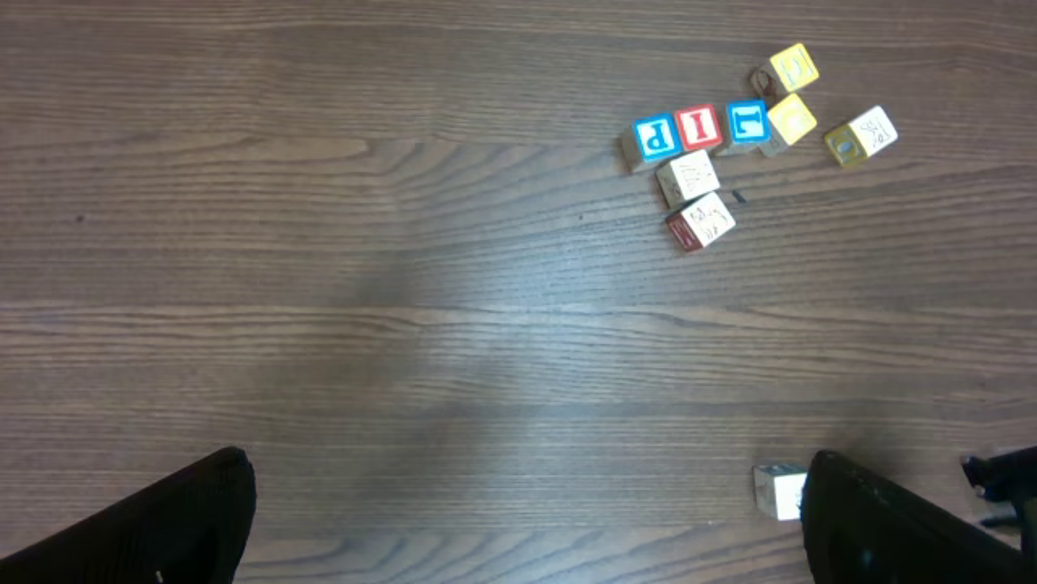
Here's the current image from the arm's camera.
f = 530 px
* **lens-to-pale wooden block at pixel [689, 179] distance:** 38 cm
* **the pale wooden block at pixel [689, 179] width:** 4 cm
